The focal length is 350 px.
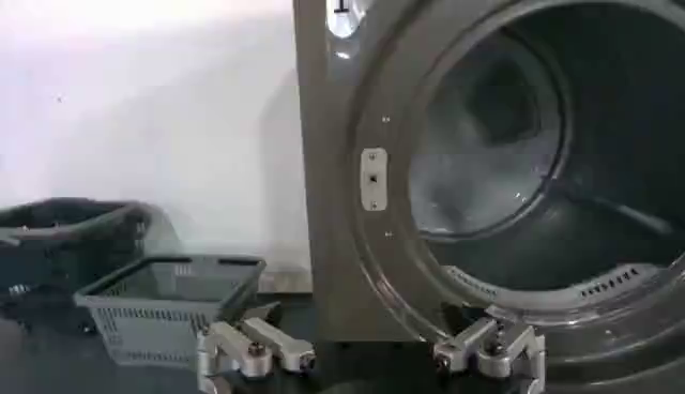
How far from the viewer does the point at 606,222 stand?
25.3 centimetres

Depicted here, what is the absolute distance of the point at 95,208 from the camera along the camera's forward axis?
583 mm

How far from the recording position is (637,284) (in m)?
0.232

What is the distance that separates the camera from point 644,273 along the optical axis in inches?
9.12

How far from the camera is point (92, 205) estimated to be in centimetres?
58.6

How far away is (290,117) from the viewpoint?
0.532 m

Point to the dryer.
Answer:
(343, 214)
